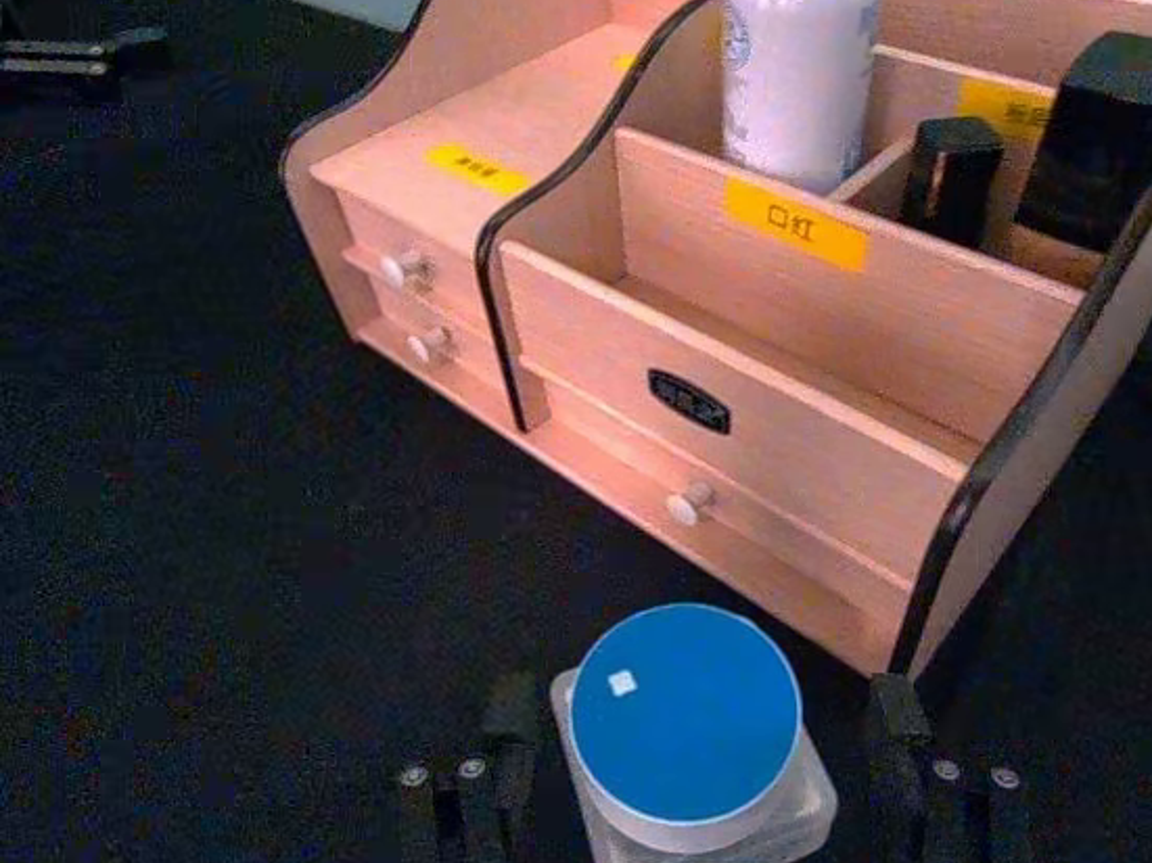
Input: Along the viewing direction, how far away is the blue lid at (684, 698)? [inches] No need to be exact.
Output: around 7 inches
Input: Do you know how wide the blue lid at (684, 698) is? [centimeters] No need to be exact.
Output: around 5 centimeters
